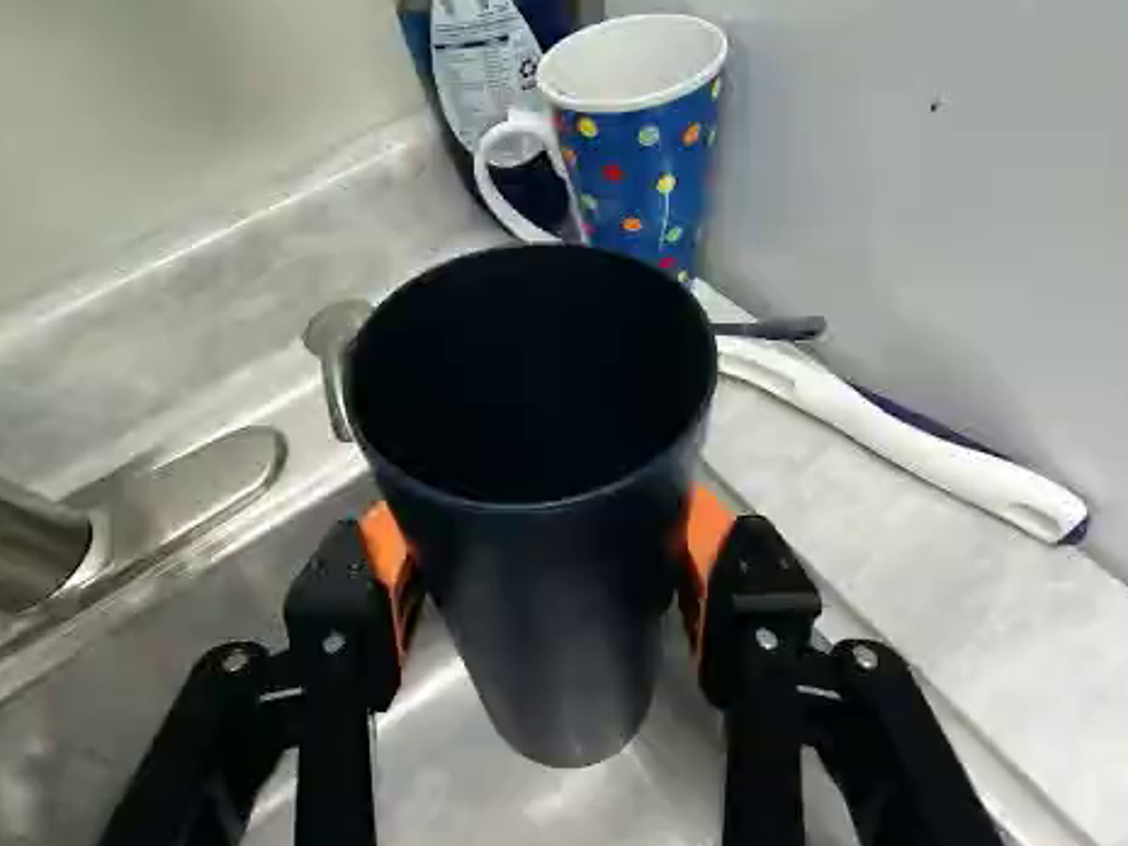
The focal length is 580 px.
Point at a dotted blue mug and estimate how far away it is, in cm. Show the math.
Location: (640, 156)
Opposite edges: (501, 119), (710, 151)
Span in pixels = √((710 − 501)² + (151 − 119)²) = 211 px
Actual span ≈ 10.2 cm
Depth = focal length × actual span / span in pixels = 580 × 10.2 / 211 = 28.0 cm
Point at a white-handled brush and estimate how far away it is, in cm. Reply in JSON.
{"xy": [915, 450], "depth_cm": 26.3}
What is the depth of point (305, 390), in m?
0.38
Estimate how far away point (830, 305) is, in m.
0.30
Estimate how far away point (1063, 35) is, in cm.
16.6
